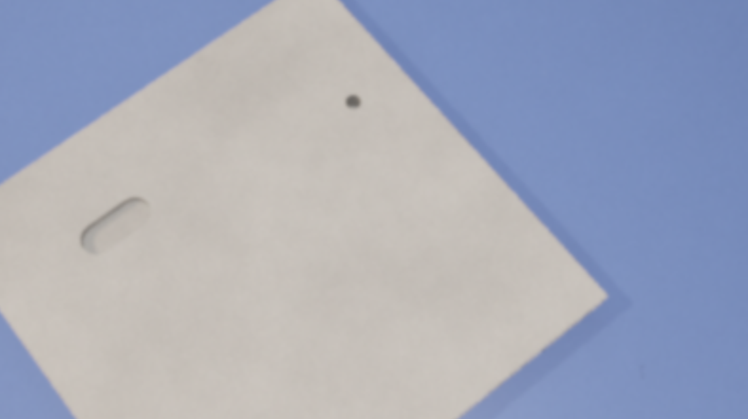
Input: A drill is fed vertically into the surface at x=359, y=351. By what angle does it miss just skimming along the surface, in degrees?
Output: Around 90 deg
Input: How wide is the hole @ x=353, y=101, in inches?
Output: Around 0.2 inches
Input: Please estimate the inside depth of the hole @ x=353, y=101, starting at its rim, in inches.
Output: Around 0.3 inches
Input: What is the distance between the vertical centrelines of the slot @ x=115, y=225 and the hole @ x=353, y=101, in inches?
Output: Around 3.2 inches
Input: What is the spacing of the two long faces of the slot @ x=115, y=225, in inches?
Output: Around 0.4 inches
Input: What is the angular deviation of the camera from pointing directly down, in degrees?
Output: Around 22 deg
